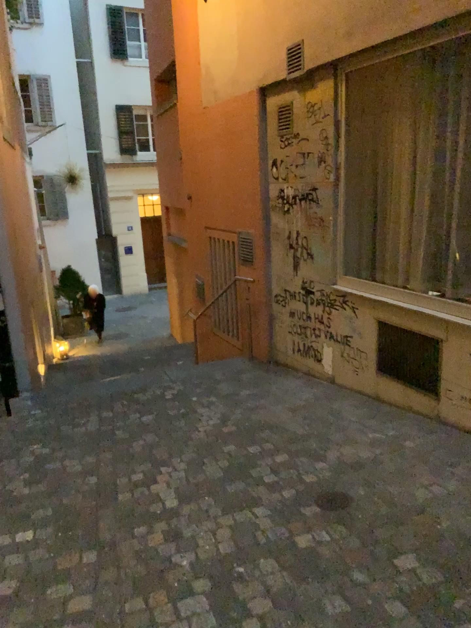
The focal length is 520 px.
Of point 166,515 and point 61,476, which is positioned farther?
point 61,476

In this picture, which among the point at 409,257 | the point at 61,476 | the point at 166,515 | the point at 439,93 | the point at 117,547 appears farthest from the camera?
the point at 409,257

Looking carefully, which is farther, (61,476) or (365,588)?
(61,476)

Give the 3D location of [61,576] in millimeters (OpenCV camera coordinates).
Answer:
(-719, 1118, 2170)

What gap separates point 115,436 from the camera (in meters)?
3.65

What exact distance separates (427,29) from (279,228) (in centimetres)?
210

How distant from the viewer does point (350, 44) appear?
3492 millimetres

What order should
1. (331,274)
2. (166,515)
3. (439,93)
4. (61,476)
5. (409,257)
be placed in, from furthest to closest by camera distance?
(331,274) → (409,257) → (439,93) → (61,476) → (166,515)

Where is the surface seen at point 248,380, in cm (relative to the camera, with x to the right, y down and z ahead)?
(12, 66, 475)

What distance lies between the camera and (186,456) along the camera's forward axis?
127 inches

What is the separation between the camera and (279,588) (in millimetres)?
1975

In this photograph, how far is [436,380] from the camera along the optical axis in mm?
3297

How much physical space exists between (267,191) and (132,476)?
115 inches

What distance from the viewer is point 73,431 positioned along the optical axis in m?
3.79

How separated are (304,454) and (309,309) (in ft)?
5.55

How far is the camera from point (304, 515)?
2.44 meters

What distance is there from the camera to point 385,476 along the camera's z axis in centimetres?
273

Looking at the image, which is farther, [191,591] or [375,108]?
[375,108]

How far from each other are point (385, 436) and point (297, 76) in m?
2.82

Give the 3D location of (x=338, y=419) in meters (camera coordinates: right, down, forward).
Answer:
(0.71, 0.77, 3.59)

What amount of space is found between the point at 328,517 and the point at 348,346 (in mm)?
1917

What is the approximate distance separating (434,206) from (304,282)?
1.37 meters

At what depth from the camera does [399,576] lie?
6.45 ft
